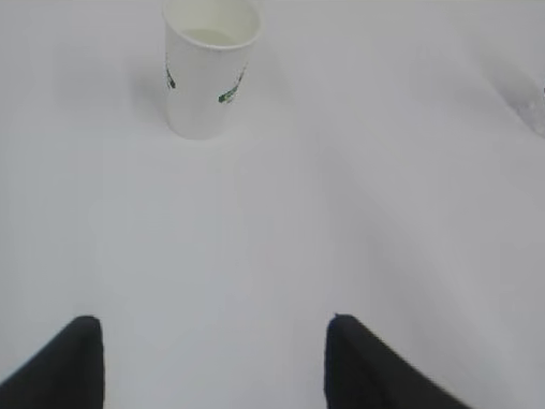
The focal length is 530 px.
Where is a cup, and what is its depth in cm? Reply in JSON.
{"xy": [212, 24], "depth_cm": 48.5}
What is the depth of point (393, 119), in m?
0.565
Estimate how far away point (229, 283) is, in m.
0.415
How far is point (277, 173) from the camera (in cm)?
49.5
